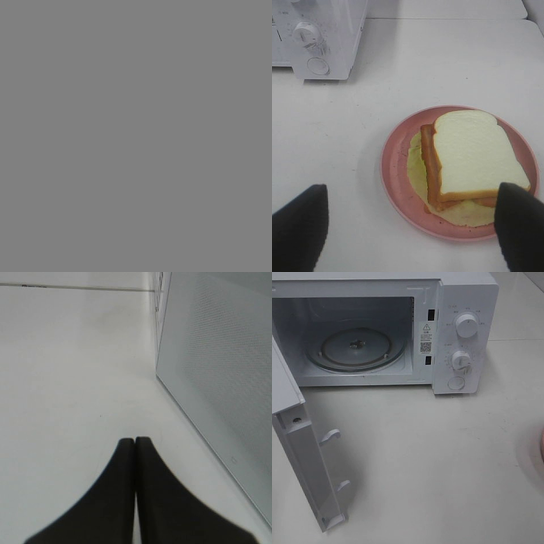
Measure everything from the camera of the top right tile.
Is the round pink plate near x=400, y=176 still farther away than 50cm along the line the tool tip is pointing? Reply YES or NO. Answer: NO.
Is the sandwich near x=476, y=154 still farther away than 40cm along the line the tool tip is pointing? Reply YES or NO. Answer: NO.
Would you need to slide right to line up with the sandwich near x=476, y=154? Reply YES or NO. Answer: YES.
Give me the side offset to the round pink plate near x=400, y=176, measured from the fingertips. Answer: Roughly 0.4in left.
